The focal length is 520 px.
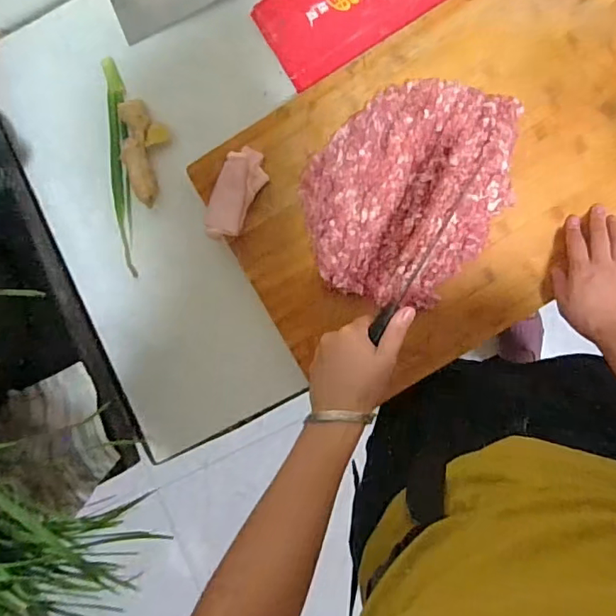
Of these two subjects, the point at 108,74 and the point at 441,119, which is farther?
the point at 108,74

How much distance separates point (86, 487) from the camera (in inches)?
25.66

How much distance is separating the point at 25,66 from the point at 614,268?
769 mm

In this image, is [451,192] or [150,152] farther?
[150,152]

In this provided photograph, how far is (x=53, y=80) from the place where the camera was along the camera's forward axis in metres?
0.690

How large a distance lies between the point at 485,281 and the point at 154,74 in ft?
1.652

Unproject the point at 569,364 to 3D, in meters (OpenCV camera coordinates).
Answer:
(0.321, 0.065, 0.608)

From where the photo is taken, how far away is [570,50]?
0.534 meters

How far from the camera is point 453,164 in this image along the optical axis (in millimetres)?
560

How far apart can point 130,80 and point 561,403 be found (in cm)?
68.4

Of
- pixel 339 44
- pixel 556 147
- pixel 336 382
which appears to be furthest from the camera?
pixel 339 44

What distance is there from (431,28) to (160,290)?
47.6 cm

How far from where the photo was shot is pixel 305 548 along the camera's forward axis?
17.14 inches

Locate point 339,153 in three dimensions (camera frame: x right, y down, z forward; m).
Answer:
(0.040, -0.187, 0.593)

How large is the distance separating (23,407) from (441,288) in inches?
19.52

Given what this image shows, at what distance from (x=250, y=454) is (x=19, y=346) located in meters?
0.296

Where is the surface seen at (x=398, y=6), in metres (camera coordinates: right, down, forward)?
(0.115, -0.385, 0.601)

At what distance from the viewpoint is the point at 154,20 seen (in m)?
0.667

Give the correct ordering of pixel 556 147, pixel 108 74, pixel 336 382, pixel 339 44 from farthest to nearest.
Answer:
pixel 108 74, pixel 339 44, pixel 556 147, pixel 336 382

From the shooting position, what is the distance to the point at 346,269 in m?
0.606

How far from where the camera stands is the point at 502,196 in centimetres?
55.6

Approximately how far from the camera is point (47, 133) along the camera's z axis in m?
0.700

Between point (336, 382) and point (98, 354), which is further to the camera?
point (98, 354)
